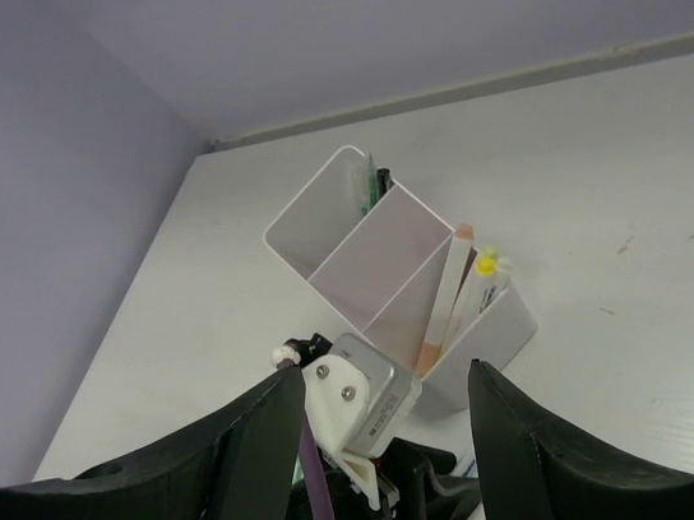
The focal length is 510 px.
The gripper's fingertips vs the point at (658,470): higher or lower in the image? Higher
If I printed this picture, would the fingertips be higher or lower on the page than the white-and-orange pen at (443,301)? Lower
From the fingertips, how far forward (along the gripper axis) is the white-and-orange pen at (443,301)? About 143mm
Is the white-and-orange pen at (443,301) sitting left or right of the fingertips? Right
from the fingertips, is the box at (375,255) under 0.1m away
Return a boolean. False
